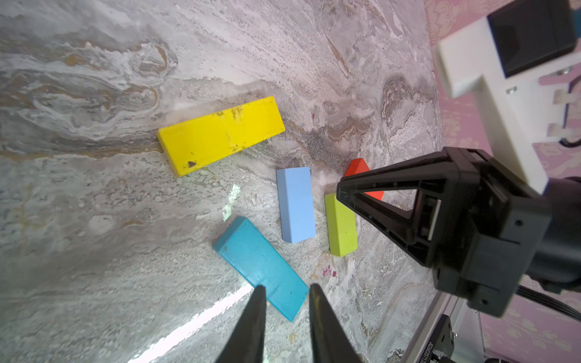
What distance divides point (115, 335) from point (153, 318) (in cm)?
1.8

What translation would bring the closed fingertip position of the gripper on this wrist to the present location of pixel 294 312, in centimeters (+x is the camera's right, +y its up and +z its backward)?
(0.6, -5.5, -7.7)

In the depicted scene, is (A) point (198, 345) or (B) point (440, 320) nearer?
(A) point (198, 345)

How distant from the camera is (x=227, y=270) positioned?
0.506ft

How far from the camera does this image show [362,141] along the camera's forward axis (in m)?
0.27

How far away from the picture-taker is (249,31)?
17.4cm

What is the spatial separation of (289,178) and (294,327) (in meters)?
0.13

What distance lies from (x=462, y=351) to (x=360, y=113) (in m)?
0.56

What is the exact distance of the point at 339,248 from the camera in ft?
0.68

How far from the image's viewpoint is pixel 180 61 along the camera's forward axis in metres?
0.14

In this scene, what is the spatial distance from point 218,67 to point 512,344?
2.834 ft

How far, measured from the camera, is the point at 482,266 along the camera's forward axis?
103 millimetres

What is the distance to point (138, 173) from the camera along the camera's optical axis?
0.12 m

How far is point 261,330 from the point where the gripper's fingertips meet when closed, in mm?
21

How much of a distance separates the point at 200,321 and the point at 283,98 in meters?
0.18

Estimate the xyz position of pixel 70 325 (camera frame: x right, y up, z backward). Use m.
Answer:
(-0.112, -0.071, -0.104)

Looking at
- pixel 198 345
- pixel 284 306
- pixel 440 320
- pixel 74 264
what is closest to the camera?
pixel 74 264

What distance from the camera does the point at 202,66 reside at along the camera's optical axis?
15.0 cm

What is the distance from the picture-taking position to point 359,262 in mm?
249

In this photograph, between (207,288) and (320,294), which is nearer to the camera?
(320,294)

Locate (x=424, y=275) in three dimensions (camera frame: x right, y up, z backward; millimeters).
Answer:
(239, -159, -357)

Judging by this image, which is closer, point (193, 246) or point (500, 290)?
point (500, 290)

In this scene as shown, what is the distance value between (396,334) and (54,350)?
1.175 ft

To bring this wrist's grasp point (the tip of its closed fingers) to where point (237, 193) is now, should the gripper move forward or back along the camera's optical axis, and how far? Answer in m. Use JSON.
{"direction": "forward", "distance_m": 0.066}

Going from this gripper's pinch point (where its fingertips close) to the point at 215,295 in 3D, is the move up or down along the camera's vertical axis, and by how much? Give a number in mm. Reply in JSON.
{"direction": "down", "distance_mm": 29}

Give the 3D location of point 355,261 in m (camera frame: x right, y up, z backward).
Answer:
(0.081, -0.094, -0.245)

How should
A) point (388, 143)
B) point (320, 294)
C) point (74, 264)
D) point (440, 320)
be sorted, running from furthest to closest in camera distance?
point (440, 320) > point (388, 143) > point (74, 264) > point (320, 294)
